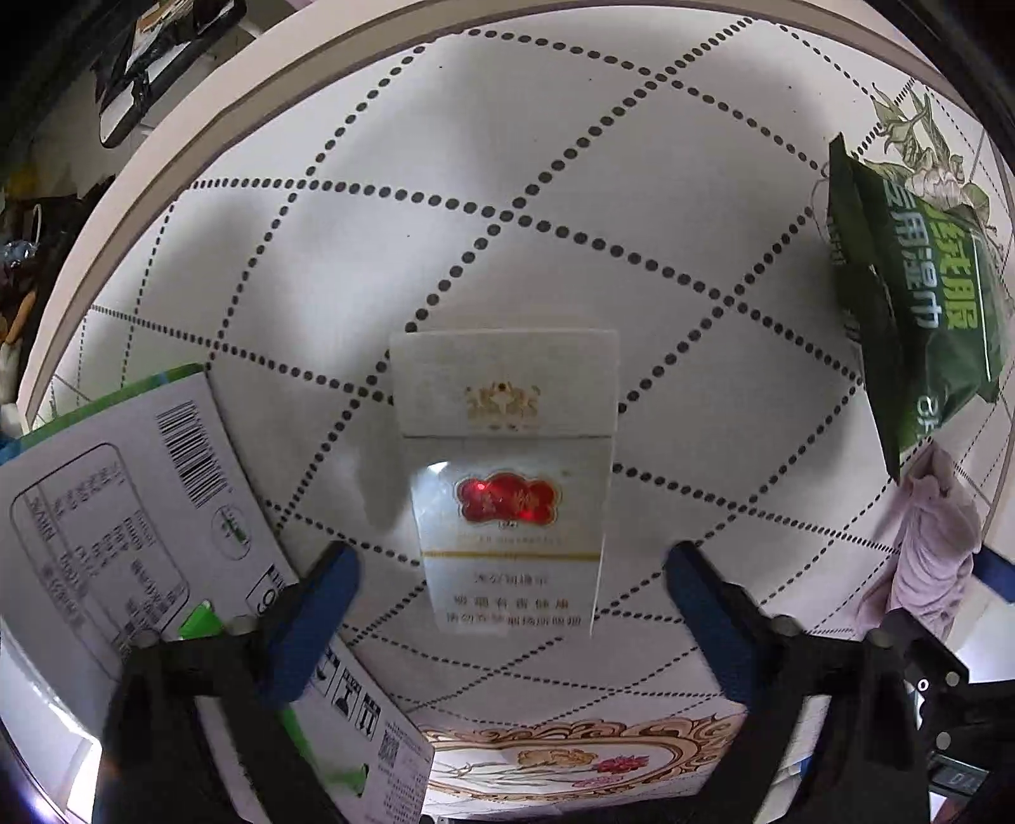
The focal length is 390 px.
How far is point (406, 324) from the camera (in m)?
0.08
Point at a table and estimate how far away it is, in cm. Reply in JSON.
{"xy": [570, 208], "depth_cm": 6.9}
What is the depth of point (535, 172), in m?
0.07
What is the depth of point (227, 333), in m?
0.09
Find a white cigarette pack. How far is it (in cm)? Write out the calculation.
Location: (507, 482)
Edge pixels: (410, 483), (608, 480)
Apparent size = sqrt((608 - 410)^2 + (483 - 480)^2) = 198 px
Real size: about 4.8 cm
Depth = focal length * real size / apparent size = 390 * 4.8 / 198 = 9.5 cm
